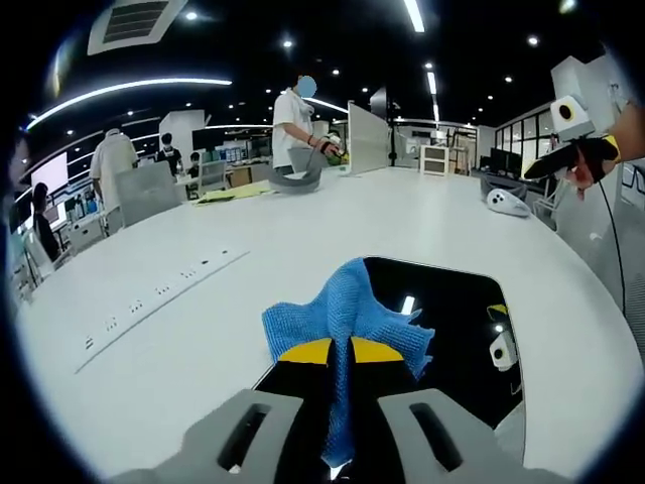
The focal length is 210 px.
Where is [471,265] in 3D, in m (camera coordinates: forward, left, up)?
(0.217, -0.165, -0.023)

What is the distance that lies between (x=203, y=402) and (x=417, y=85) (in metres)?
5.60

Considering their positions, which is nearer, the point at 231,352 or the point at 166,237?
the point at 231,352

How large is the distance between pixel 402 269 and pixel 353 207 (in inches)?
10.53

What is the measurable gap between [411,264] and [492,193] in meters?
0.45

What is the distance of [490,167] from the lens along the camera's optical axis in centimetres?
257.3

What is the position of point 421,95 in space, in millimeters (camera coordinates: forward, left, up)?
(4092, -2256, 3891)

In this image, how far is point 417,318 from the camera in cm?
14.8

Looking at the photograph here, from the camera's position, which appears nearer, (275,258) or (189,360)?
(189,360)

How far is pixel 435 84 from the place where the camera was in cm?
311.9

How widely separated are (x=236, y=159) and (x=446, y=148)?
5503 mm

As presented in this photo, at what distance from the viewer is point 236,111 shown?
15.806ft

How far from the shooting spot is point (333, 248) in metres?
0.27

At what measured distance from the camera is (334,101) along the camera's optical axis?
4.94 m

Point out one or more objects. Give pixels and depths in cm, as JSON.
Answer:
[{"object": "white table", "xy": [202, 333], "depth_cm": 13.9}, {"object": "blue cleaning cloth", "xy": [349, 324], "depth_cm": 12.5}]

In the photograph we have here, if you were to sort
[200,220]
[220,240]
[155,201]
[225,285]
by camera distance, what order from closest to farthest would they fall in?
[225,285] < [220,240] < [200,220] < [155,201]

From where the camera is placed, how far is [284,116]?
3.892 feet

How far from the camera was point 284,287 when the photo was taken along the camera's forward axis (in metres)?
0.20
